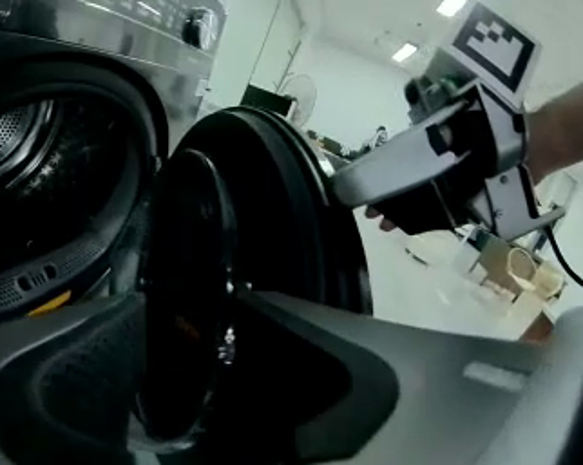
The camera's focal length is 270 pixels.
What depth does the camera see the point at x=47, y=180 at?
In camera coordinates, the point at x=47, y=180 has a depth of 0.328 m.
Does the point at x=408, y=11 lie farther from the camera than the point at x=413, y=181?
yep
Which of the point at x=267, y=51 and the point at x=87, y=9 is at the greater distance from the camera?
From the camera's viewpoint, the farther of the point at x=267, y=51 and the point at x=87, y=9 is the point at x=267, y=51.
